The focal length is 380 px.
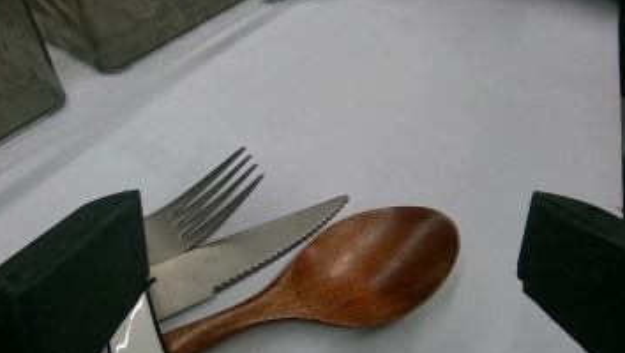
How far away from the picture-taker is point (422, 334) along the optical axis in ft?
0.449

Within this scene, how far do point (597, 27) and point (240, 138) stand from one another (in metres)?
0.338

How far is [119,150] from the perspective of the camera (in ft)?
0.563

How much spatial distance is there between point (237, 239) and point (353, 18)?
20.8 cm

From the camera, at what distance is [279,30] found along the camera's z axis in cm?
26.0

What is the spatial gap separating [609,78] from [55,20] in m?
0.361

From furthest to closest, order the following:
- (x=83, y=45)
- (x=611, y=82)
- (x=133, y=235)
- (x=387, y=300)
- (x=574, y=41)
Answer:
(x=574, y=41) → (x=611, y=82) → (x=83, y=45) → (x=387, y=300) → (x=133, y=235)

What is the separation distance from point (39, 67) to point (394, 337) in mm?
187

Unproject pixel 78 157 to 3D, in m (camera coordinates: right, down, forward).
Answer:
(-0.104, -0.008, 0.166)

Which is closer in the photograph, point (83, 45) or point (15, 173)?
point (15, 173)

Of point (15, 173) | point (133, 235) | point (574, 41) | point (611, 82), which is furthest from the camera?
point (574, 41)

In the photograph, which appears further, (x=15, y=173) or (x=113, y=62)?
(x=113, y=62)

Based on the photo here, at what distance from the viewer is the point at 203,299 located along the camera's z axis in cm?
13.1

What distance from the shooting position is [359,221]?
0.151m

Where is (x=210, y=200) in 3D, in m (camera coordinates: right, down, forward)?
(-0.043, 0.010, 0.161)

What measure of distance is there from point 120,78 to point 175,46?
4.3 centimetres

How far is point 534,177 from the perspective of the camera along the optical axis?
20.1 cm

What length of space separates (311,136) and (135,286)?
129mm

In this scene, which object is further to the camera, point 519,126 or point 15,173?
point 519,126

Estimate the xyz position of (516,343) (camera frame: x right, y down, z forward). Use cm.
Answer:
(7.3, 6.0, 14.0)

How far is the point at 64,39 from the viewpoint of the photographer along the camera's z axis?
203 mm

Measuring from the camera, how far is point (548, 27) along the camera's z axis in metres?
0.326

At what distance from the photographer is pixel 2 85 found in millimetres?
154
